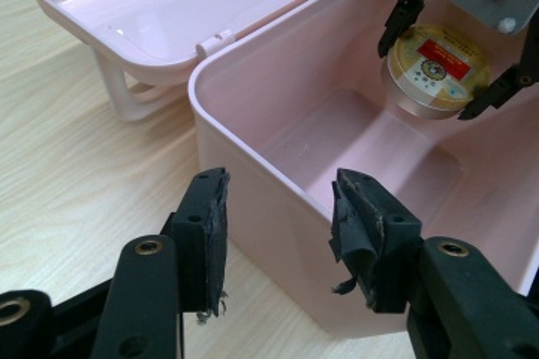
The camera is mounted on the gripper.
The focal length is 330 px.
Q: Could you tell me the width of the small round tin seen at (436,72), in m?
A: 0.069 m
